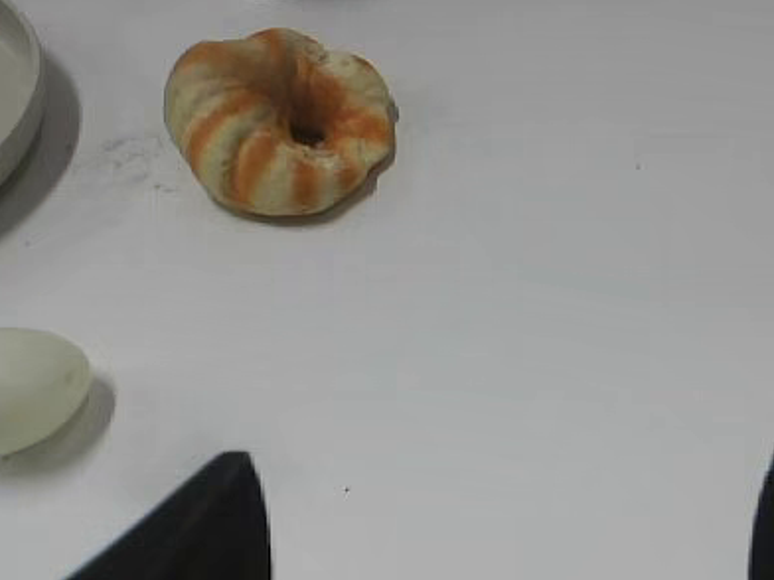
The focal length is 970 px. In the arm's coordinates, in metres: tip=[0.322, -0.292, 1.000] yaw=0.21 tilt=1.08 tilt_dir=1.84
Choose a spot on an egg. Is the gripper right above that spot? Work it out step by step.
Egg: at (4, 391)
Going straight down, the gripper lands: below the picture
Error right in the picture ≈ -0.187 m
Error up in the picture ≈ 0.132 m
Picture right, in the arm's axes = (cos(yaw), sin(yaw)) = (cos(0.21), sin(0.21)) = (0.978, 0.208)
Picture up, in the arm's axes = (-sin(yaw), cos(yaw)) = (-0.208, 0.978)
Move = error right * picture right + error up * picture up = -0.187 * (0.978, 0.208) + 0.132 * (-0.208, 0.978) = (-0.210, 0.090) m
Target = tip + move = (0.322, -0.292) + (-0.210, 0.090) = (0.112, -0.202) m
Distance to move = sqrt((-0.210)^2 + 0.090^2) = 0.228 m
Lined up (within 0.02 m)? 0.228 >= 0.02, so no
